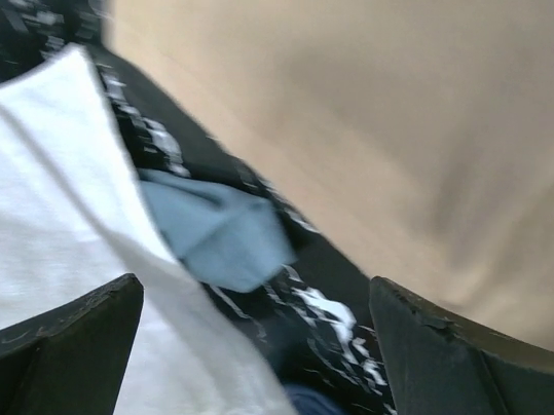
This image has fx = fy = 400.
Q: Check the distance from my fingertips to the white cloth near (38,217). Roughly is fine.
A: About 19 cm straight-line.
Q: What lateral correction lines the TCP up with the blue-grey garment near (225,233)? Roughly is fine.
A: Close to 2 cm to the left.
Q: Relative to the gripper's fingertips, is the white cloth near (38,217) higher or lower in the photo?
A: In the photo, the white cloth near (38,217) appears higher than the gripper's fingertips.
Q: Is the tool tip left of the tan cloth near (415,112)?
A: Yes
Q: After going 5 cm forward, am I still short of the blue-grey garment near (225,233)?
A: Yes
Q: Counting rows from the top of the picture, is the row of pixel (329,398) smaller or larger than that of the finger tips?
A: The row number is larger for pixel (329,398).
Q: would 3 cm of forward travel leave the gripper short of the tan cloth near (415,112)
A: Yes
